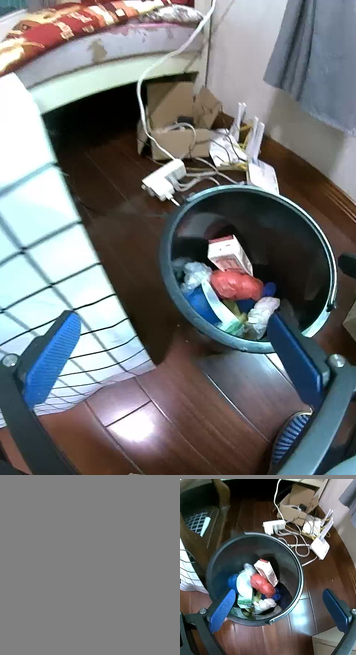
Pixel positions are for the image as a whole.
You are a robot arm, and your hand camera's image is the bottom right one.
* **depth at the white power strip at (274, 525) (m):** 0.591
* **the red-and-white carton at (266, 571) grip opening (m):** 0.047
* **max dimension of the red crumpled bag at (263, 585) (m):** 0.104
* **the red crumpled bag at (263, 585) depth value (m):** 0.358
